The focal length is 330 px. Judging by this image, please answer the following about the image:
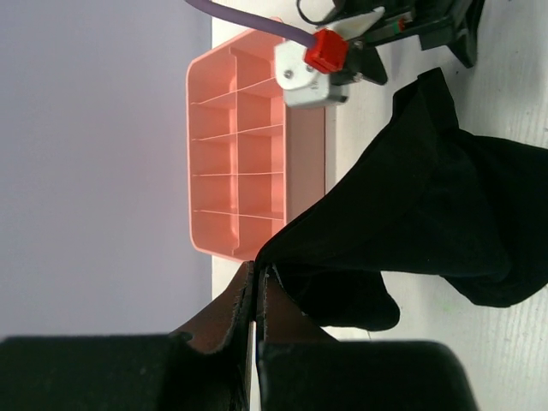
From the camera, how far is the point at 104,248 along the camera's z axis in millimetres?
550

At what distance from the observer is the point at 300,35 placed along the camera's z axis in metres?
0.195

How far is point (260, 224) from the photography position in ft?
1.680

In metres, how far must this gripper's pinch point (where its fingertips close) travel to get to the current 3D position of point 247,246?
0.352

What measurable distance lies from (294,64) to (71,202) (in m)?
0.450

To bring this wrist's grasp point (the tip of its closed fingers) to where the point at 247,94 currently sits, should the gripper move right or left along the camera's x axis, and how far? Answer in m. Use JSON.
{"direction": "left", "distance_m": 0.038}

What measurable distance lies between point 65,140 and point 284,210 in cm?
36.1

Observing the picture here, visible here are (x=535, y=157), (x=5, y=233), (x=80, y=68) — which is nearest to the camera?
(x=535, y=157)

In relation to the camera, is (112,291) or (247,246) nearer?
(247,246)

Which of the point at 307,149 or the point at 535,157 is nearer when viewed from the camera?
the point at 535,157

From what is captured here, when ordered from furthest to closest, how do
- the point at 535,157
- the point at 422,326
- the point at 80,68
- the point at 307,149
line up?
1. the point at 80,68
2. the point at 307,149
3. the point at 422,326
4. the point at 535,157

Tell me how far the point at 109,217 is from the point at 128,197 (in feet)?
0.153

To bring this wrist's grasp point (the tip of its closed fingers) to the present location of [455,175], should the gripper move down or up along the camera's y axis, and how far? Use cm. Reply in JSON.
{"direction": "up", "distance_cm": 5.4}

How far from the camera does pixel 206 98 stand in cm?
55.8

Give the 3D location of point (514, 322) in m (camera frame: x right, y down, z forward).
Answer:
(0.213, 0.103, 0.299)

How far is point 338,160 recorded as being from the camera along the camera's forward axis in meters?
0.431

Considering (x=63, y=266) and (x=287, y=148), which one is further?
(x=63, y=266)

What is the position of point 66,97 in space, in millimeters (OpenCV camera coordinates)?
(-319, -166, 493)

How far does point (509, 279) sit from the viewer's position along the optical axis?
0.977 ft

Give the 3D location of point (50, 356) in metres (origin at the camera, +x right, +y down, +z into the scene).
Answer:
(-0.022, 0.014, 0.032)

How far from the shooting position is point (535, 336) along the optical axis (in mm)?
289

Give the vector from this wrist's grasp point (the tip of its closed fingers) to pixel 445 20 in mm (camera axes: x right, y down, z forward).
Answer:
(110, -139, 54)

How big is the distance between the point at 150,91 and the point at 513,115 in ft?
1.755

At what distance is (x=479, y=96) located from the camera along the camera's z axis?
30.7 centimetres

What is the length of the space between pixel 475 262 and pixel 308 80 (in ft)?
0.660

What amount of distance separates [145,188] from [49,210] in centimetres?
14.9

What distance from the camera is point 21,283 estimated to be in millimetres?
475
